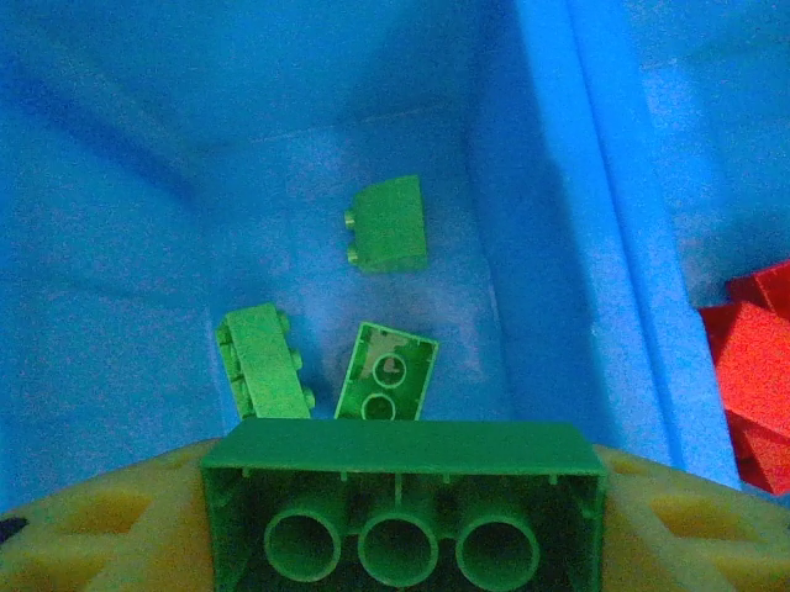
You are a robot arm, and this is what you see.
If the arm was aimed at the studded green brick at x=262, y=360 but stopped at the overturned green brick at x=385, y=371, on which side of its target did it miss, left or right? Right
Cutting a strip off one side of this photo to lose the overturned green brick at x=385, y=371 but keep the red bricks, which side should I cut, left or right? Left
If objects are stored in an array ordered by image column, with index 0 at the left, which gets index 0: the red bricks or the studded green brick at x=262, y=360? The studded green brick
If this were one lens of a stereo pair, which would show the larger disparity between left and right images: the red bricks or the long green brick at x=401, y=506? The long green brick
Flicking between left and right images of a stereo camera here, which would appear to jump less: the overturned green brick at x=385, y=371 or the long green brick at x=401, y=506? The overturned green brick
